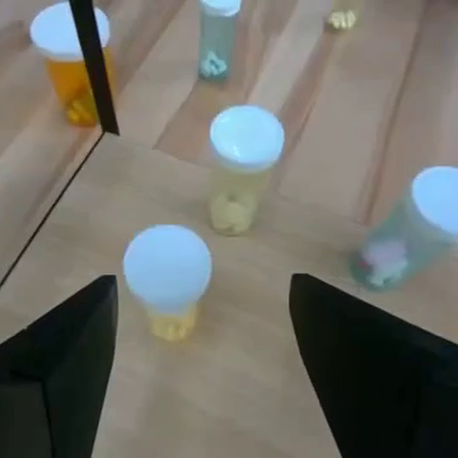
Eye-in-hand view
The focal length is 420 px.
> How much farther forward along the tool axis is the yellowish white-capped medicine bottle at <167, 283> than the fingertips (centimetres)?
1.2 cm
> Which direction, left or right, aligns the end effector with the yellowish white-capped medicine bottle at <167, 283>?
left
